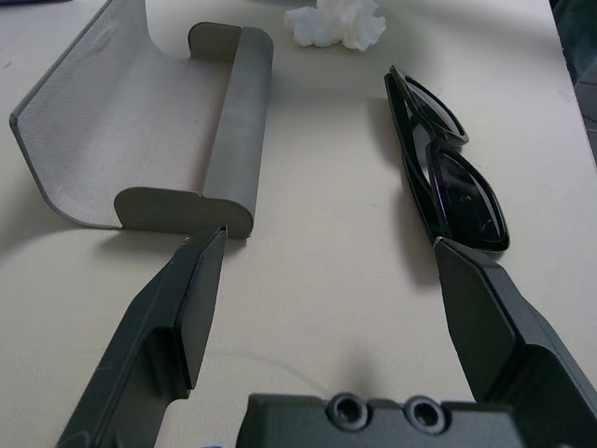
(1) How much depth separates the spot at column 430, row 317 from the spot at column 113, row 16? Round it.
Solution: 3 cm farther.
(2) What is the distance between the camera and the spot at column 464, row 381? Round it.
Solution: The spot at column 464, row 381 sits about 15 cm away.
(3) If you stretched a string from the spot at column 430, row 317 straight to the spot at column 113, row 16, how long would it be? Round it.
Solution: Roughly 22 cm in a straight line.
(4) Say which is nearer to the lens: the spot at column 233, row 106 or the spot at column 397, row 71.
Solution: It's the spot at column 233, row 106.
(5) Which one's further back, the spot at column 588, row 92 or the spot at column 297, row 266?
Solution: The spot at column 588, row 92 is the more distant one.
(6) need distance the spot at column 588, row 92 to the spot at column 233, row 106
Round it.
Solution: Around 237 cm.
